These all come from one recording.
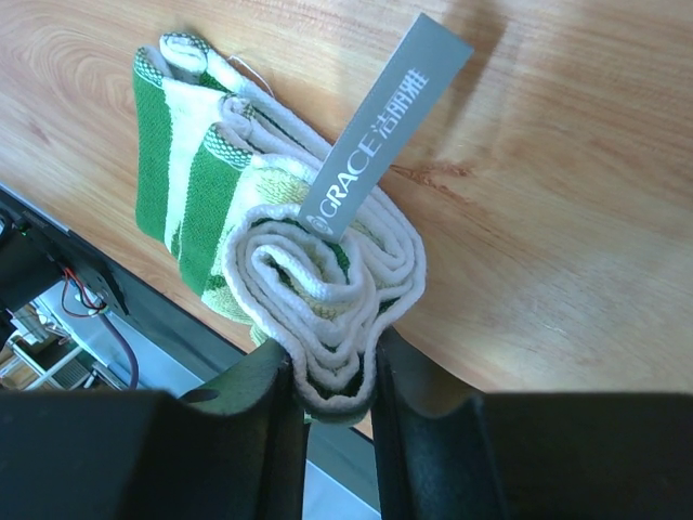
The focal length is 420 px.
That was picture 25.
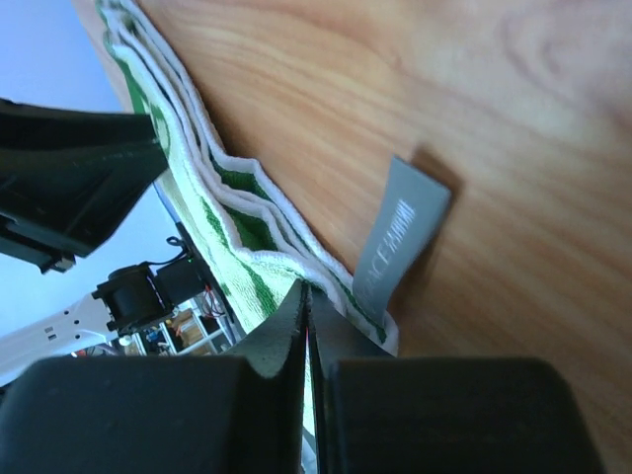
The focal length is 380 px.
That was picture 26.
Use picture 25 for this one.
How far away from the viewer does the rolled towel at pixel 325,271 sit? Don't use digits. eleven centimetres
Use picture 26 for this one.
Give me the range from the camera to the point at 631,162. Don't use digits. four centimetres
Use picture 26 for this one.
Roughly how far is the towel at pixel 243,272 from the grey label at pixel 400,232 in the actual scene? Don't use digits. nine centimetres
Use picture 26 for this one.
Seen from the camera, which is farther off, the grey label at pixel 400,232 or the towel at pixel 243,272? the towel
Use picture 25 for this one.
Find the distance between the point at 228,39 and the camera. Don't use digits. twelve centimetres
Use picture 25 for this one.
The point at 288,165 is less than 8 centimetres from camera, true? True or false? false
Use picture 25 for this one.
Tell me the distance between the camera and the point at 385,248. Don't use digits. twelve centimetres
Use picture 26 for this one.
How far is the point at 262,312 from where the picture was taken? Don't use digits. seventeen centimetres
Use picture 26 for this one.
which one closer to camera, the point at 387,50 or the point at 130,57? the point at 387,50
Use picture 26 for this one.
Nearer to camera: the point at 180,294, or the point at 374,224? the point at 374,224
